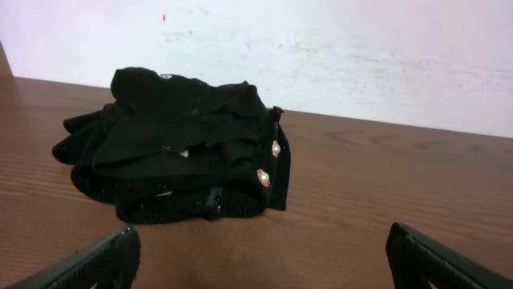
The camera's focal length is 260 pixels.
- the garment at <170, 152> range from camera: 30.0 centimetres
- the garment at <170, 152> measured length: 33.0 centimetres
